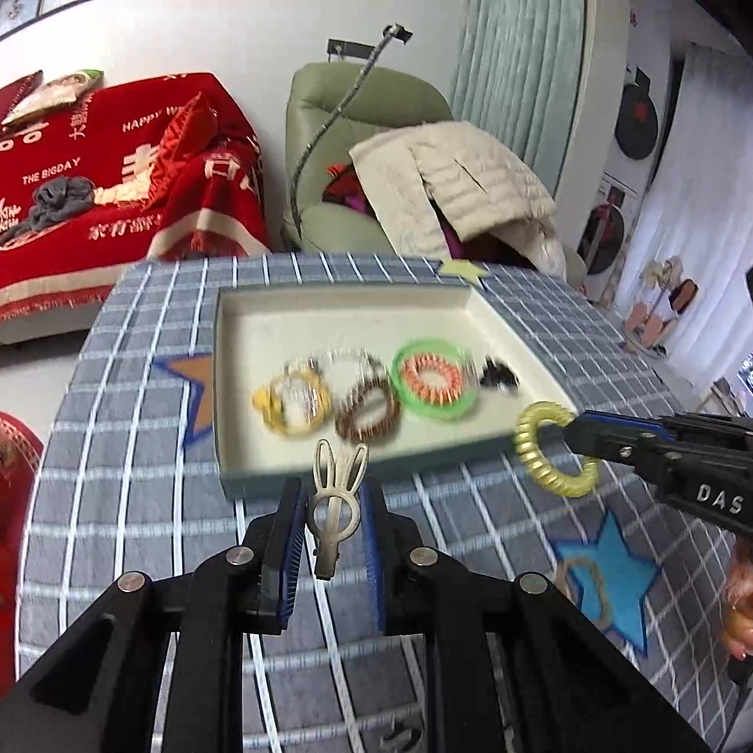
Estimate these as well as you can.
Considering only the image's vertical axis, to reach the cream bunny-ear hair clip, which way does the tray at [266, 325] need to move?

down

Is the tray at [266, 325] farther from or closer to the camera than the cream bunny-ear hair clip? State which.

farther

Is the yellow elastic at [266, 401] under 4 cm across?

Nope.

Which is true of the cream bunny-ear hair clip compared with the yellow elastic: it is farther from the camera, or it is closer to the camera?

closer

